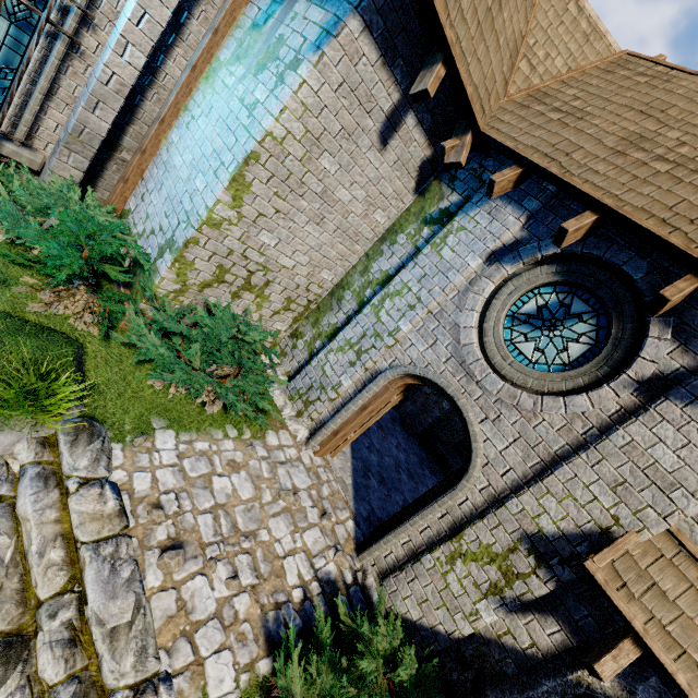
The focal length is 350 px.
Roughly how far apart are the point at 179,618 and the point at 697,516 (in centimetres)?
560

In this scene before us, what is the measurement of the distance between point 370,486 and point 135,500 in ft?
14.6

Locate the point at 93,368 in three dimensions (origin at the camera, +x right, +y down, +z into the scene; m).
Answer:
(-3.64, 0.27, 4.97)

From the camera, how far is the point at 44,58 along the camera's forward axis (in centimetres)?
521

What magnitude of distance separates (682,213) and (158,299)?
725 cm

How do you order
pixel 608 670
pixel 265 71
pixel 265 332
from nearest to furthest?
pixel 608 670 < pixel 265 71 < pixel 265 332

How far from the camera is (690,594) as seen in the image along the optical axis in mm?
3527

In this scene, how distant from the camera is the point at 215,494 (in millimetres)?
4840

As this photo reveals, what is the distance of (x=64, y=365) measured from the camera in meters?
4.43

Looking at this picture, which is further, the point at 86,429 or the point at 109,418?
the point at 109,418

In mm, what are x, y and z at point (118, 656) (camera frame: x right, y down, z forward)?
(-2085, 2775, 3154)

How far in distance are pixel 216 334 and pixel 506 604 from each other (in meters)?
5.20

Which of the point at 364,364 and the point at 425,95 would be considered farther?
the point at 364,364

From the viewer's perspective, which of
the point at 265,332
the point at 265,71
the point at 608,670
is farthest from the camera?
the point at 265,332

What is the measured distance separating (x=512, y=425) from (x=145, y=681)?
15.9 ft

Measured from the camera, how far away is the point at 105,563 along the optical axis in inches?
140

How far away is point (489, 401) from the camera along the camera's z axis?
16.6ft

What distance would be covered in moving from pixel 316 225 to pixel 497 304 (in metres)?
3.29

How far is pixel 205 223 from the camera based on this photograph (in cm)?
512

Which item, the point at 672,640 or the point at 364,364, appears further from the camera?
the point at 364,364

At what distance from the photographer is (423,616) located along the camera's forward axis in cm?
484

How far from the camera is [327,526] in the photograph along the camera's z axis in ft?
18.3

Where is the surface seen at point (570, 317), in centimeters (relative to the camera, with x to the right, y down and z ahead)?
(312, -44, 491)
